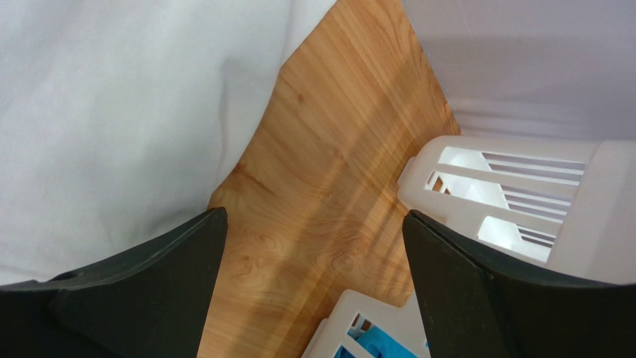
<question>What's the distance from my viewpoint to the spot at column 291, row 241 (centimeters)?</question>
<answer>18.9 centimeters</answer>
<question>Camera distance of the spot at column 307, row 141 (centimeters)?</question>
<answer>17.9 centimeters</answer>
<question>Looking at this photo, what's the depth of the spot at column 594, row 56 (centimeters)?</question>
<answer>16.7 centimeters</answer>
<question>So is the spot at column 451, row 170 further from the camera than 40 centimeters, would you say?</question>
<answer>No</answer>
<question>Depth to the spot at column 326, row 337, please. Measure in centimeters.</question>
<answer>20.1 centimeters</answer>
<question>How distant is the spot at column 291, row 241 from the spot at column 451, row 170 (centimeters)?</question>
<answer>11.0 centimeters</answer>
